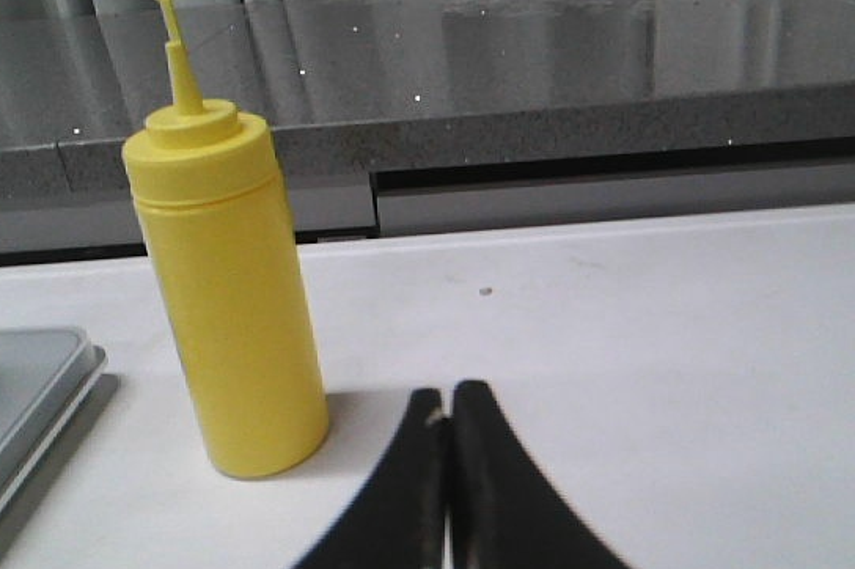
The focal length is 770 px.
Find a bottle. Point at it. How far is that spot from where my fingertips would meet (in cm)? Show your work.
Where the fingertips would meet: at (464, 441), depth ≈ 11.7 cm
Bottle: at (208, 187), depth ≈ 30.7 cm
Ahead = object depth - fingertip depth = 30.7 - 11.7 = 19.0 cm
Right of the fingertips ≈ -10.1 cm
Down from the fingertips ≈ -5.0 cm
Straight-line distance = √(ahead² + right² + down²) = √(19.0² + (-10.1)² + (-5.0)²) = 22.1 cm
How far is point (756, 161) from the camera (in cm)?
58.2
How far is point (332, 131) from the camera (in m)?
0.547
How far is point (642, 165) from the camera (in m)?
0.589
